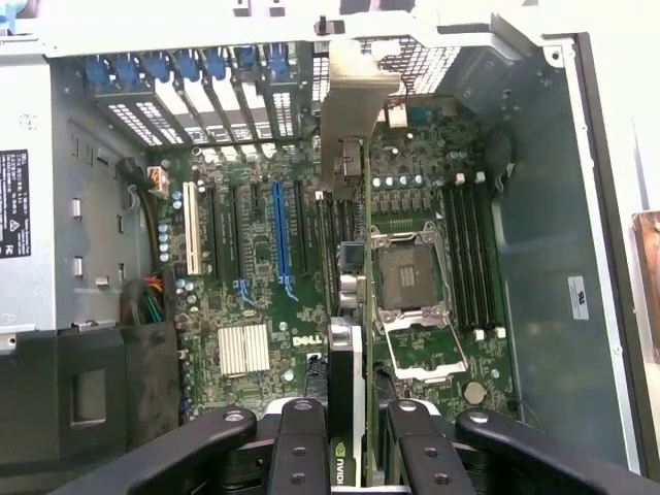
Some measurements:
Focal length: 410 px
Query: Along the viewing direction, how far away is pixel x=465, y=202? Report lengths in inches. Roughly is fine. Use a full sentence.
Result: In this image, the depth of pixel x=465, y=202 is roughly 16 in.
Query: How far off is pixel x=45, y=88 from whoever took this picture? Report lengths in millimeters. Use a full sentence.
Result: Relative to the camera, pixel x=45, y=88 sits at a depth of 245 mm.
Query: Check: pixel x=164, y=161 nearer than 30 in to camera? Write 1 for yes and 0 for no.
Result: 1
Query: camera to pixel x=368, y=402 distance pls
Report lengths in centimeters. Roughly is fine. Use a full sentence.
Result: Relative to the camera, pixel x=368, y=402 sits at a depth of 13 cm.
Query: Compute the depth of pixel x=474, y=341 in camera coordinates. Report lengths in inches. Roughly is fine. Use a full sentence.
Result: The camera is separated from pixel x=474, y=341 by 15 in.
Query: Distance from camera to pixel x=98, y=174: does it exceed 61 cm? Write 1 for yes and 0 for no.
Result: 0
